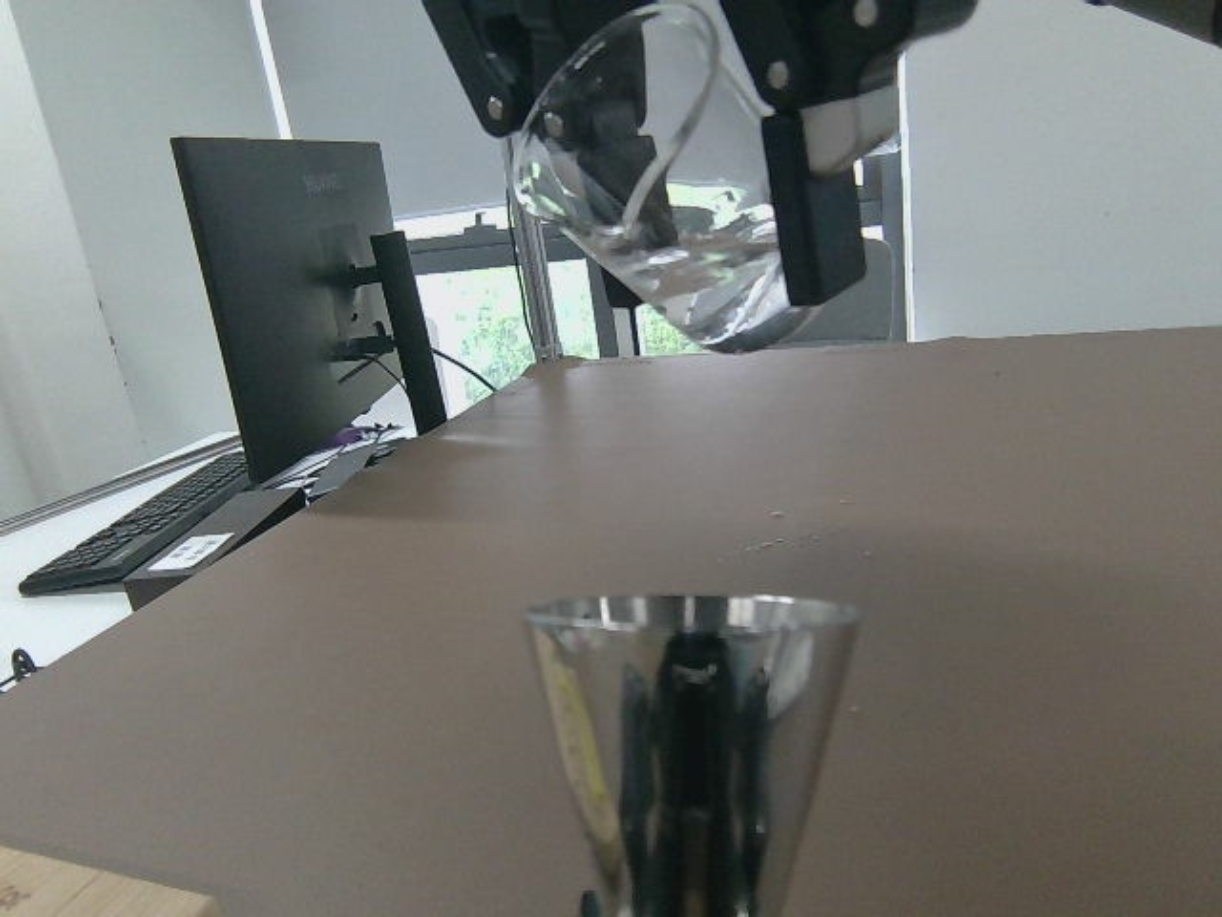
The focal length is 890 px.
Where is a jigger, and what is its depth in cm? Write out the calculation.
Position in the image: (688, 746)
Edge pixels: (562, 755), (823, 755)
Apparent size = 823 - 562 = 261 px
Actual size ≈ 4.0 cm
Distance from the camera = focal length · actual size / apparent size = 890 · 4.0 / 261 = 13.6 cm
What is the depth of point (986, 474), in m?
0.710
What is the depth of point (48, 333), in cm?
214.5
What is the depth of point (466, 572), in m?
0.672
